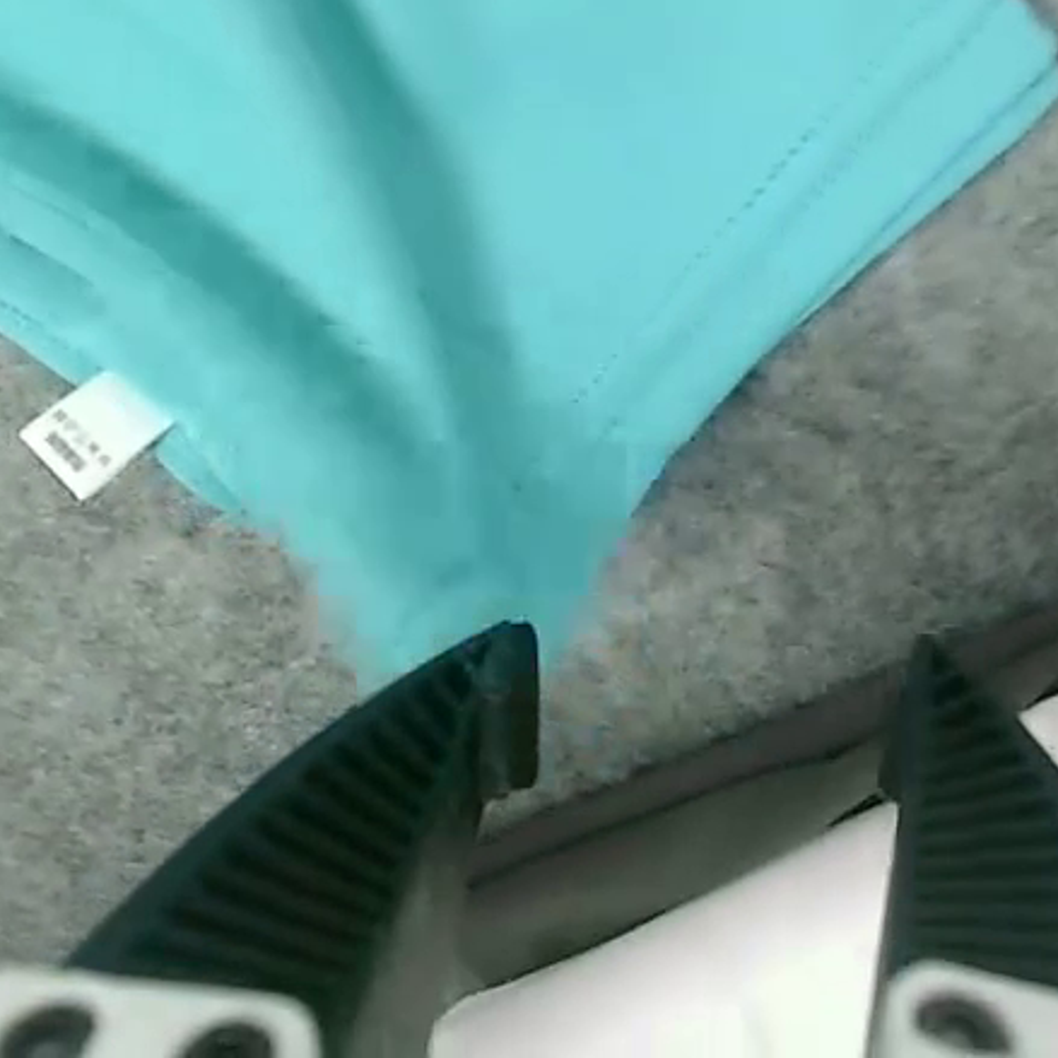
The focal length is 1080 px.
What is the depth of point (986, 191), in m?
0.18
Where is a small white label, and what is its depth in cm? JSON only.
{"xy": [100, 439], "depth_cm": 18.3}
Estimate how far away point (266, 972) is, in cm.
8.1
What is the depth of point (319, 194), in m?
0.17
